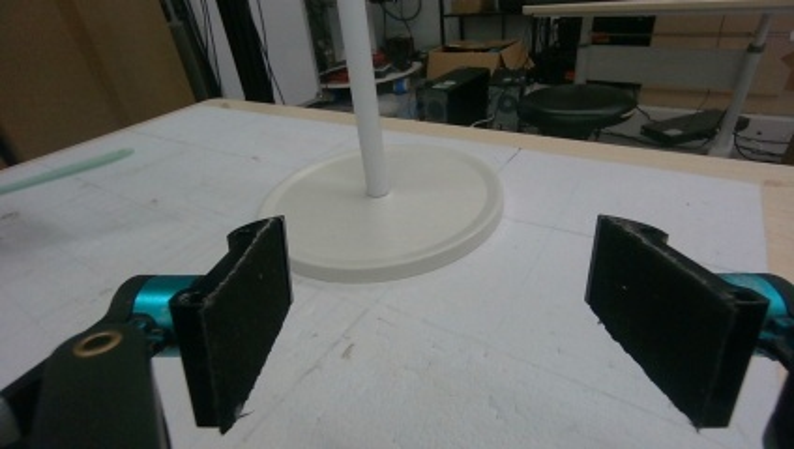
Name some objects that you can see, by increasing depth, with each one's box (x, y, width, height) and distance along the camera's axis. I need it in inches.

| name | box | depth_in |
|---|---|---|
| white desk | [0, 101, 794, 348] | 8.4 |
| white round base stand | [260, 146, 244, 136] | 12.6 |
| light green stick | [0, 148, 135, 47] | 21.4 |
| black round stool | [517, 84, 120, 56] | 42.1 |
| cardboard box | [0, 0, 195, 161] | 53.3 |
| white desk | [522, 0, 272, 157] | 58.3 |
| black computer tower | [421, 67, 70, 58] | 67.2 |
| black computer tower | [487, 67, 39, 64] | 68.1 |
| cardboard box | [427, 41, 107, 39] | 91.0 |

